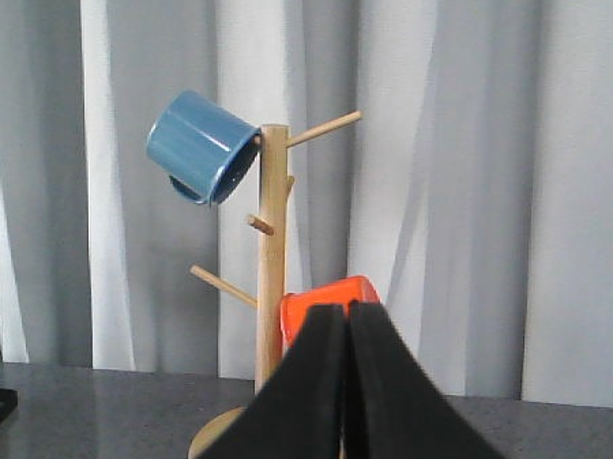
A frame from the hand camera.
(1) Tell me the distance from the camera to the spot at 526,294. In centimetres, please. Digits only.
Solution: 67.4
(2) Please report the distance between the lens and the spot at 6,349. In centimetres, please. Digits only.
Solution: 75.8
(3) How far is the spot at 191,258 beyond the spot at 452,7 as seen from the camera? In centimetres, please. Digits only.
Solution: 15.0
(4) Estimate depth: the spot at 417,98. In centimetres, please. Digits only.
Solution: 60.6
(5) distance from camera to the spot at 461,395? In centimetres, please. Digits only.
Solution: 70.2
